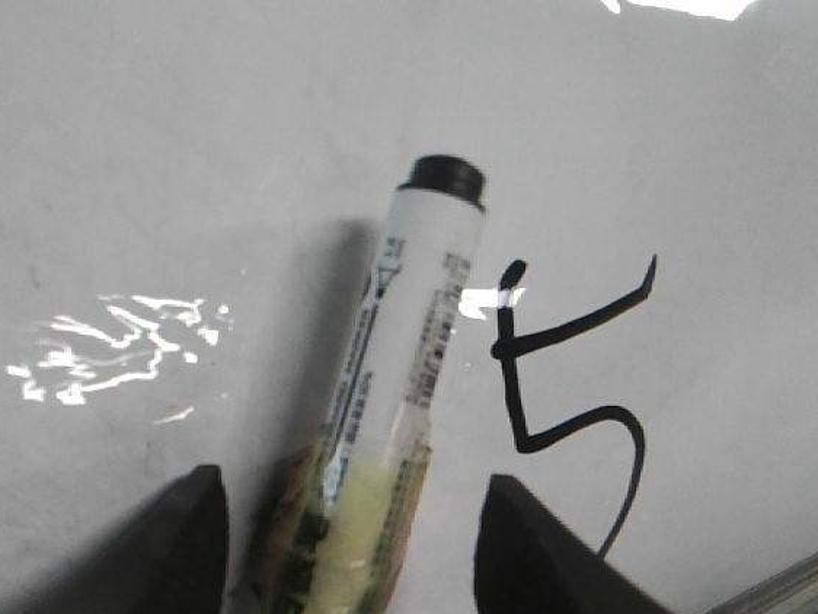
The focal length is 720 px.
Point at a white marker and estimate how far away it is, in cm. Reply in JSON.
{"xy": [396, 422], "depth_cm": 11.0}
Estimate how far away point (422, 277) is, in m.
0.112
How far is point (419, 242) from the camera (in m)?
0.113
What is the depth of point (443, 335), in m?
0.113
